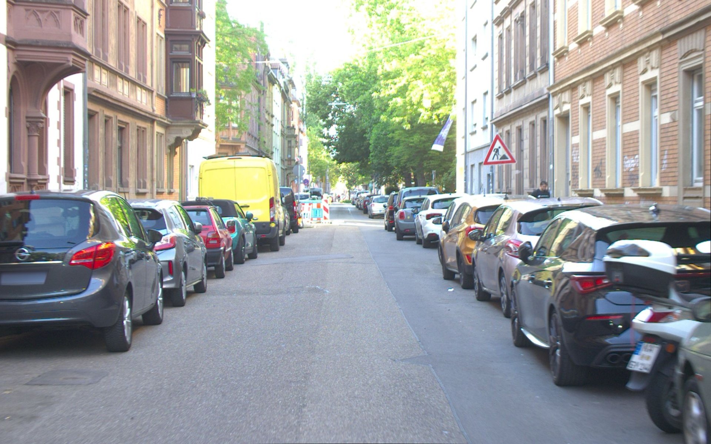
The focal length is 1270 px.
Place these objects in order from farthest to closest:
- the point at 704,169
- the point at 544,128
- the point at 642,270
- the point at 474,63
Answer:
the point at 474,63, the point at 544,128, the point at 704,169, the point at 642,270

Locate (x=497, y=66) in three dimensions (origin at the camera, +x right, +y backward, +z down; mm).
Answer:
(5706, -50149, -5934)

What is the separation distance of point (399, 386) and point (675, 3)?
13999mm

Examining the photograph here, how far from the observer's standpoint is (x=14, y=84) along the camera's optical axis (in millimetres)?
23330

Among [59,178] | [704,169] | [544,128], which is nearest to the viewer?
[704,169]

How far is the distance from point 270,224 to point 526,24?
44.1 ft

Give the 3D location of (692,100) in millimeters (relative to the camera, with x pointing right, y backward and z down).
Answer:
(5667, -21196, -1941)

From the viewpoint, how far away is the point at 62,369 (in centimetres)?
1175

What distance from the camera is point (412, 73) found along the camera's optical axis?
69.8m

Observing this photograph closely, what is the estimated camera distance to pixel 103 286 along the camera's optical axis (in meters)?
11.8

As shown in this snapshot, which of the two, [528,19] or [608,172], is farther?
[528,19]

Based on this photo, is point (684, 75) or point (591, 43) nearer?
point (684, 75)

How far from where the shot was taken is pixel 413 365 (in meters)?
11.8

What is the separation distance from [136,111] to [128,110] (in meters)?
1.17

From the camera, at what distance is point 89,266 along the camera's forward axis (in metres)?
11.8

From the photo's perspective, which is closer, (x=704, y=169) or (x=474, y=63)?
(x=704, y=169)

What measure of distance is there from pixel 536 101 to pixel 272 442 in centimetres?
3192

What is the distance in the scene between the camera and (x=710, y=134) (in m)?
21.0

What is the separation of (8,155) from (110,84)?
34.7ft

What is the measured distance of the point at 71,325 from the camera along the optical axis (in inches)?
458

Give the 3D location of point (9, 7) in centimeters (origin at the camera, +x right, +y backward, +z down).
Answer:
(-623, -2298, -379)

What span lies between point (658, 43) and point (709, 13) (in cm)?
280

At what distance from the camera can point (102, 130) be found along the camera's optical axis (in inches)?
1309
